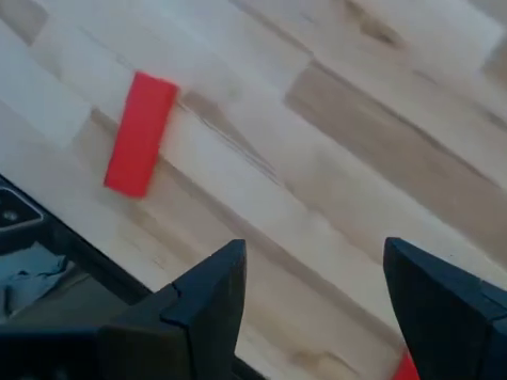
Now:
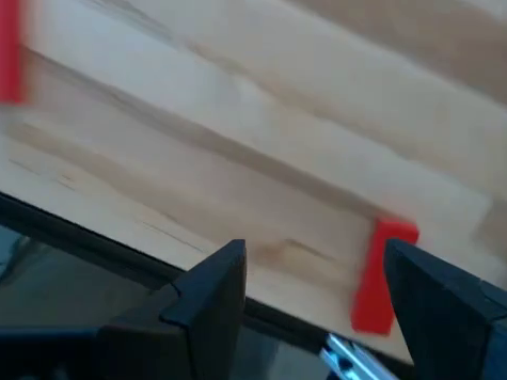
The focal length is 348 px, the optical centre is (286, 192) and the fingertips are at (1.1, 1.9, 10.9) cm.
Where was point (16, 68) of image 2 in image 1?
[153, 175]
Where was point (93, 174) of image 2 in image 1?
[183, 262]
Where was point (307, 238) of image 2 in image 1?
[342, 353]
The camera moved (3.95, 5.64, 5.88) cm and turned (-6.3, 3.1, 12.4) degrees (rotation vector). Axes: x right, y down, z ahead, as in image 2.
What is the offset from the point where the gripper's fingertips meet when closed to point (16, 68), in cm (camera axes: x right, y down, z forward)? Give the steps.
Match in image 1: (153, 175)
Lens distortion: small
Corrected for the turn = (153, 175) rotated by (6.3, -3.1, -12.4) degrees = (125, 168)
Parallax in x = 125 - 16 = 109 px
Pixels from centre = 125 - 286 = -161 px
Depth = (focal length * move right - pixels from centre * move ahead) / parallax = (348 * 3.95 - (-161) * 5.88) / 109 = (1374.6 - (-946.68)) / 109 = 2321.28 / 109 = 21.3 cm
Right of the camera ~ -16.8 cm
Down from the camera ~ -7.7 cm
From the fingertips = (right, down, depth) - fingertips = (-16.8, -7.7, 21.3) - (1.1, 1.9, 10.9) = (-17.9, -9.6, 10.4) cm
Between the fingers? no
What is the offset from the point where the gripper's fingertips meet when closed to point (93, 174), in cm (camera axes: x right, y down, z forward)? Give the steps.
Match in image 1: (183, 262)
Lens distortion: small
Corrected for the turn = (183, 262) rotated by (6.3, -3.1, -12.4) degrees = (178, 246)
Parallax in x = 178 - 93 = 85 px
Pixels from centre = 178 - 286 = -108 px
Depth = (focal length * move right - pixels from centre * move ahead) / parallax = (348 * 3.95 - (-108) * 5.88) / 85 = (1374.6 - (-635.04)) / 85 = 2009.64 / 85 = 23.6 cm
Right of the camera ~ -13.3 cm
Down from the camera ~ -1.3 cm
From the fingertips = (right, down, depth) - fingertips = (-13.3, -1.3, 23.6) - (1.1, 1.9, 10.9) = (-14.4, -3.2, 12.7) cm
Between the fingers? no
